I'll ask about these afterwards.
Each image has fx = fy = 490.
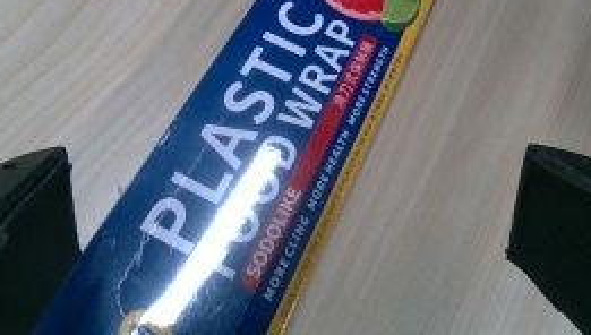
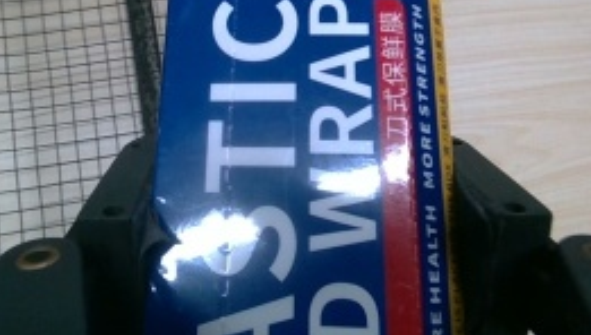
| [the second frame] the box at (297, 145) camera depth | 78 mm |
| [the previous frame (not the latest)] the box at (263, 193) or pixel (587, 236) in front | pixel (587, 236) |
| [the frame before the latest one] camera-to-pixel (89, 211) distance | 164 mm |
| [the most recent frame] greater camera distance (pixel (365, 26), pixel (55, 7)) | pixel (55, 7) |
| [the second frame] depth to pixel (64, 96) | 340 mm |
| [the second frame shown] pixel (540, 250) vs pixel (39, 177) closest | pixel (540, 250) |
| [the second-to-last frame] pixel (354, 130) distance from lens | 138 mm |
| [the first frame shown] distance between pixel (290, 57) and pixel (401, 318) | 101 mm |
